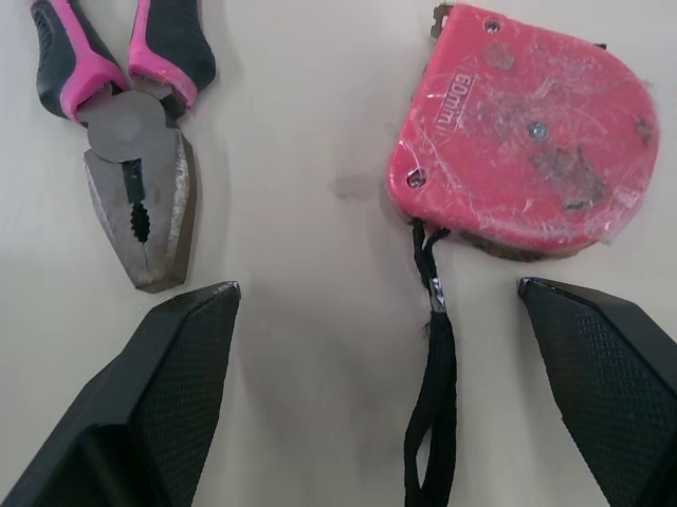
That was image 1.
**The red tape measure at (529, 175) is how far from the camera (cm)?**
9.7

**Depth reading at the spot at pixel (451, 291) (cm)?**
10.4

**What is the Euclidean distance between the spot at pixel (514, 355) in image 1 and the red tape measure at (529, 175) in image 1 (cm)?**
4.3

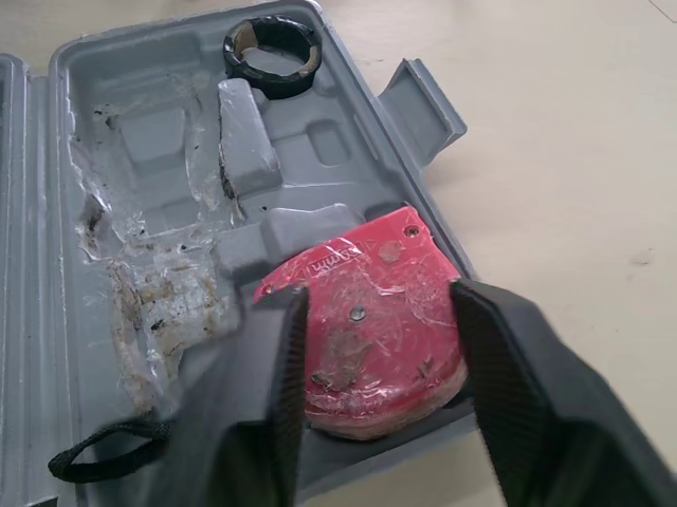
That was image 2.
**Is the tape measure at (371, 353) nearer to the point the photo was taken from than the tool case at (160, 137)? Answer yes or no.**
Yes

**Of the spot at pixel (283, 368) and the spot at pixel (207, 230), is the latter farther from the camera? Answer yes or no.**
Yes

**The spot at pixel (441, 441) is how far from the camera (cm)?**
10.4

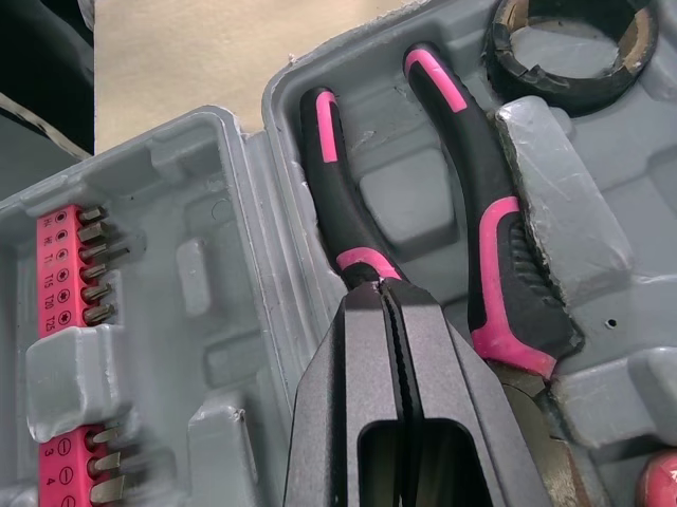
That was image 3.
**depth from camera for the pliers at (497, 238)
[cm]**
10.4

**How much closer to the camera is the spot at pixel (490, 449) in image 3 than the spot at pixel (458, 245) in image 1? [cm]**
5.1

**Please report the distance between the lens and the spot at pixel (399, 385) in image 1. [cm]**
9.7

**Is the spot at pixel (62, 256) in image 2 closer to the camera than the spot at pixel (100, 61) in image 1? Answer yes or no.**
No

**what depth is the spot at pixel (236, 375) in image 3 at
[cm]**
11.9

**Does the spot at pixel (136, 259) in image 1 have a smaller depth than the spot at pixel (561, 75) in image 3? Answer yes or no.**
Yes

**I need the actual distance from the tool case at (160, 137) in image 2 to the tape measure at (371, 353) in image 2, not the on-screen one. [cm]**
13.1

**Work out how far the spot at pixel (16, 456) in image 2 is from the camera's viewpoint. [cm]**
10.3

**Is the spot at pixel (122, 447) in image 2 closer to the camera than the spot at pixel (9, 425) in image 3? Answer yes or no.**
Yes

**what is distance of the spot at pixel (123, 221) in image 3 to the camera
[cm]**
15.2

